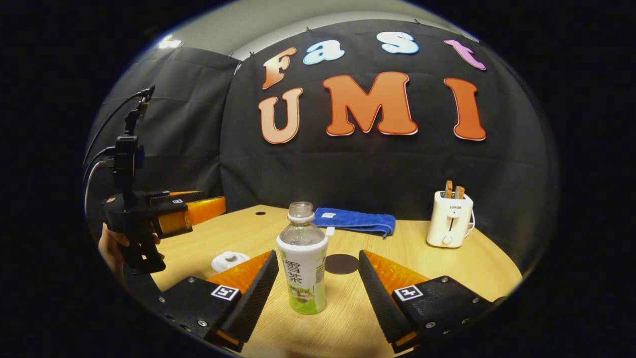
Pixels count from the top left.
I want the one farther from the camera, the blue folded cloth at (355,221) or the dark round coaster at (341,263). The blue folded cloth
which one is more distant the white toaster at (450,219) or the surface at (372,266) The white toaster at (450,219)
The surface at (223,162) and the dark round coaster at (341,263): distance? ~89.5 centimetres
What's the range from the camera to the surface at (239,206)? ~86.0 centimetres
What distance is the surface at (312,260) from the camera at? ~13.6 centimetres
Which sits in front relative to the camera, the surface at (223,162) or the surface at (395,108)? The surface at (395,108)
